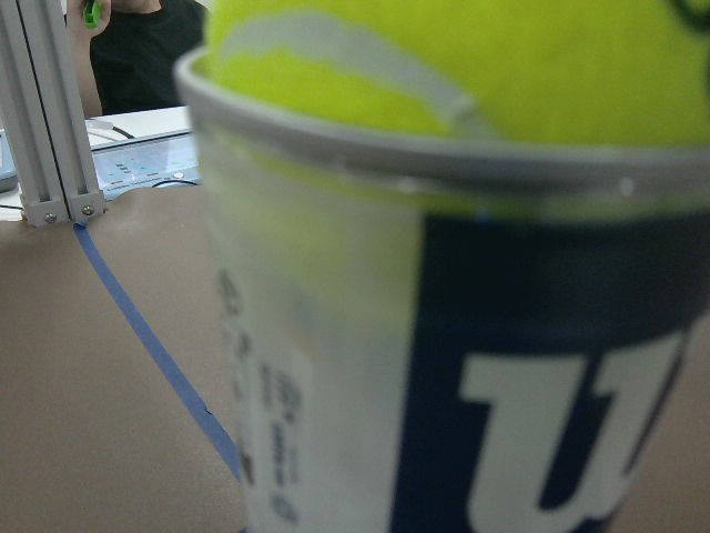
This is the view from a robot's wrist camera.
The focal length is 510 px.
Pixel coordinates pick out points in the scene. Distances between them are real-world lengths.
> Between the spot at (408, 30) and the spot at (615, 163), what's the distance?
About 7.6 cm.
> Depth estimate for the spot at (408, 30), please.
About 16.0 cm.
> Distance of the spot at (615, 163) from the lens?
About 15.8 cm.
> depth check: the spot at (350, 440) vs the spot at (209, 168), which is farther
The spot at (209, 168).
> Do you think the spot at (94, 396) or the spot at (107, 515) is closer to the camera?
The spot at (107, 515).
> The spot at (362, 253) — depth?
About 13.9 cm.
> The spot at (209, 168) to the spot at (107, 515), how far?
About 18.2 cm.
